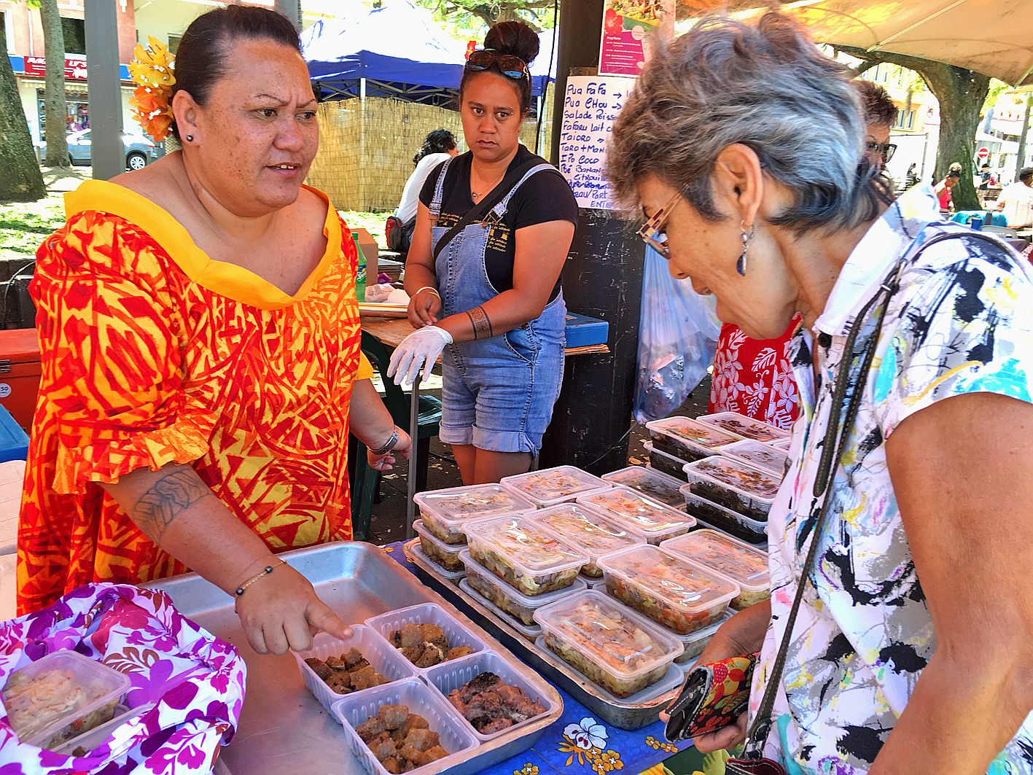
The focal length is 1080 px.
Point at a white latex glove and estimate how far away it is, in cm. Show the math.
Location: (418, 353)
Endpoints: (389, 376), (443, 329)
Size in the image = √((443 − 389)² + (376 − 329)²) = 72 px
Real size ≈ 17.2 cm
Distance from the camera = focal length × real size ÷ size in the image = 1080 × 17.2 ÷ 72 = 258.0 cm
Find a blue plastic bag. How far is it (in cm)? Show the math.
Location: (671, 340)
Endpoints: (664, 416), (666, 262)
Size in the image = √((666 − 664)² + (416 − 262)²) = 154 px
Real size ≈ 52.8 cm
Distance from the camera = focal length × real size ÷ size in the image = 1080 × 52.8 ÷ 154 = 370.3 cm
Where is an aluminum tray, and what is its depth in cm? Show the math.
Location: (547, 658)
Endpoints: (405, 549), (646, 725)
Size in the image = √((646 − 405)² + (725 − 549)²) = 298 px
Real size ≈ 44.6 cm
Distance from the camera = focal length × real size ÷ size in the image = 1080 × 44.6 ÷ 298 = 161.6 cm
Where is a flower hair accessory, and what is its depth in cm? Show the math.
Location: (153, 88)
Endpoints: (149, 35), (156, 141)
Size in the image = √((156 − 149)² + (141 − 35)²) = 106 px
Real size ≈ 17.3 cm
Distance from the camera = focal length × real size ÷ size in the image = 1080 × 17.3 ÷ 106 = 176.3 cm
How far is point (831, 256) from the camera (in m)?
1.25
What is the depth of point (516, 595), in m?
1.76
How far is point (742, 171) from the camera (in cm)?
123.9
